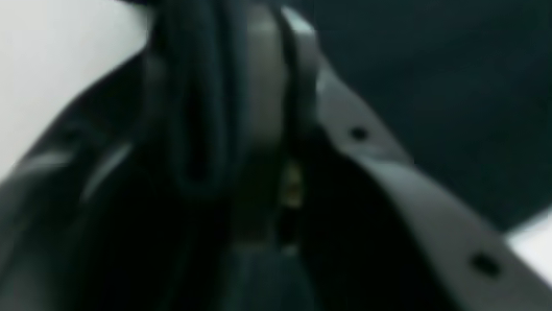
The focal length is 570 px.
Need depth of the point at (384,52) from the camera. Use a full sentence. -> The point at (384,52) has a depth from the camera of 209 mm.
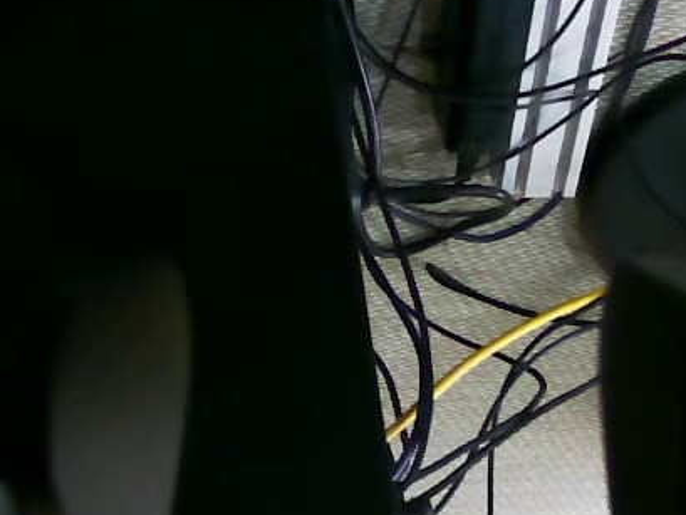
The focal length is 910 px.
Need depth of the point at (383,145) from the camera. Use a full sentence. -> The point at (383,145) has a depth from the camera of 665 mm.
